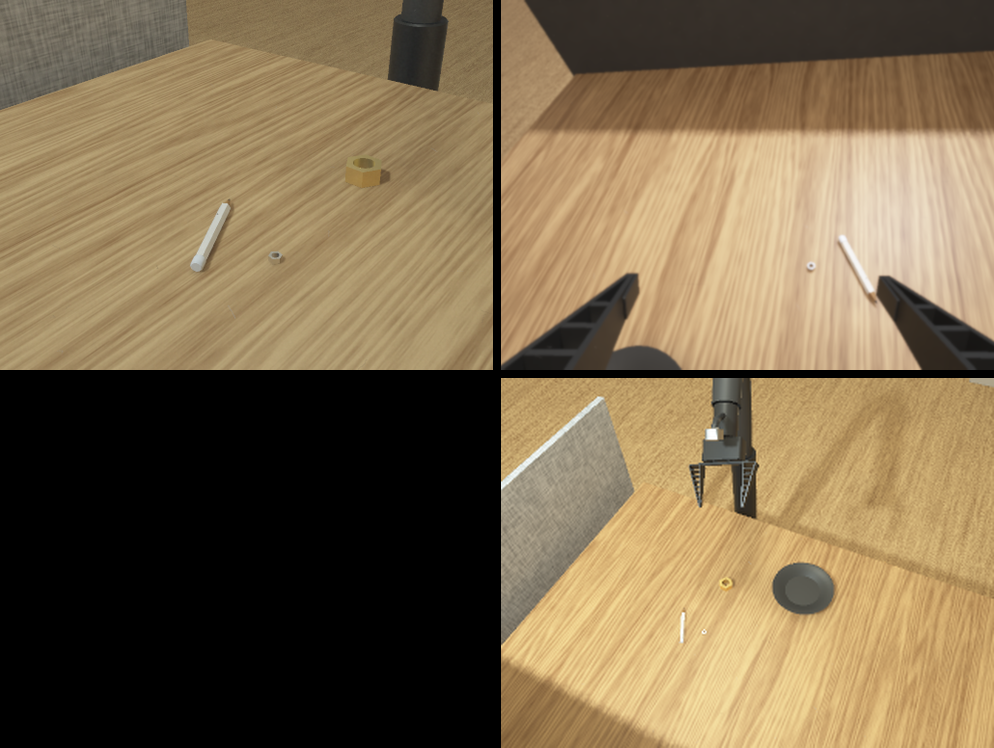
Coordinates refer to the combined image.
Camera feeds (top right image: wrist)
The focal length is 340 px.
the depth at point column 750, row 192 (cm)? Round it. I'd estimate 57 cm.
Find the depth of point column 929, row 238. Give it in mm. Its depth is about 467 mm.
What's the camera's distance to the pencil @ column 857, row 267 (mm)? Close to 449 mm.
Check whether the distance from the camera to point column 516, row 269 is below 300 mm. Nope
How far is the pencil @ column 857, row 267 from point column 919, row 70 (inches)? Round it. Straight line: 18 in.
